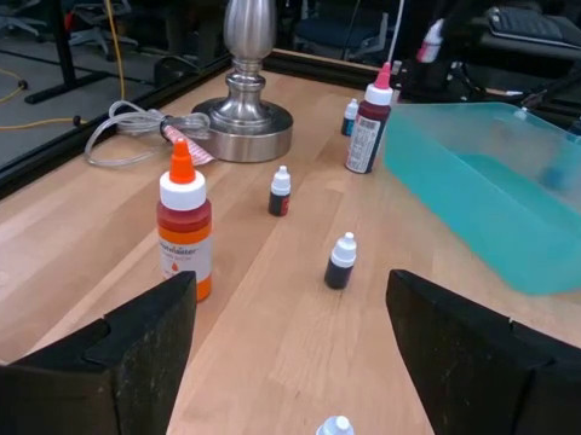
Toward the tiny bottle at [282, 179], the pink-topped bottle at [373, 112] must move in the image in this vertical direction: down.
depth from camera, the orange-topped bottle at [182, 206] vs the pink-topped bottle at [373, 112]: closer
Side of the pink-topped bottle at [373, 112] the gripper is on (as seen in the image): left
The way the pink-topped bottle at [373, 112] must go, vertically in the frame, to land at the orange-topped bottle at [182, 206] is down.
